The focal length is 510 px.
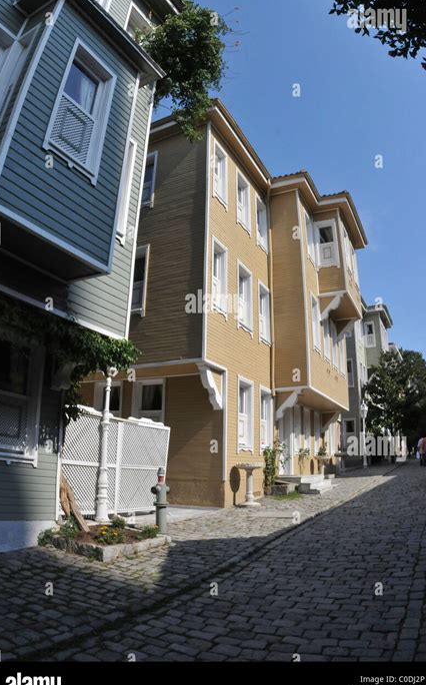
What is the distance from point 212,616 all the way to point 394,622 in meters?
1.81

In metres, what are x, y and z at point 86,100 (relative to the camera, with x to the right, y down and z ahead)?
(-2.28, -4.38, 9.07)

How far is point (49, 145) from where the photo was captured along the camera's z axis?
7694mm

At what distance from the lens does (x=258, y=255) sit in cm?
1817

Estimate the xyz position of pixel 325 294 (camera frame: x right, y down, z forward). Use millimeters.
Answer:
(4668, -2022, 21000)

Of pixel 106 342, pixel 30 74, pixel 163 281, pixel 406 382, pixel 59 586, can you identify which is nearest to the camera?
pixel 59 586

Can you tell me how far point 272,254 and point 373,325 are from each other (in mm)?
29315

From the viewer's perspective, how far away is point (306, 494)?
16.4 meters

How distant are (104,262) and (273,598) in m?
5.50

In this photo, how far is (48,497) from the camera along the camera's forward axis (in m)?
8.56

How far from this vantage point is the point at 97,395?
15764 mm

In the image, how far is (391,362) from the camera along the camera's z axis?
125ft

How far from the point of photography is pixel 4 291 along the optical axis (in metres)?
7.28

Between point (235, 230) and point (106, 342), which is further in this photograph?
point (235, 230)

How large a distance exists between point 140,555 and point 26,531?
1817 mm

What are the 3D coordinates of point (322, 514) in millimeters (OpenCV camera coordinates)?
(2606, 4095, 12175)

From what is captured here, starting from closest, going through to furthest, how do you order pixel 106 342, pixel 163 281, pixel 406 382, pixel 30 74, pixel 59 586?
1. pixel 59 586
2. pixel 30 74
3. pixel 106 342
4. pixel 163 281
5. pixel 406 382

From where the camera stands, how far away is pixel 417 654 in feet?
13.8

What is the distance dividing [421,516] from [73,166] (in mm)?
9897

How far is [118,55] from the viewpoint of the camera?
9768 millimetres

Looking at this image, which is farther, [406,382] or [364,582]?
[406,382]

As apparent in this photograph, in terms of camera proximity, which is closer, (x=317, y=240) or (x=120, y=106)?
(x=120, y=106)

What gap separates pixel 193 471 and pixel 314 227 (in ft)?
41.0
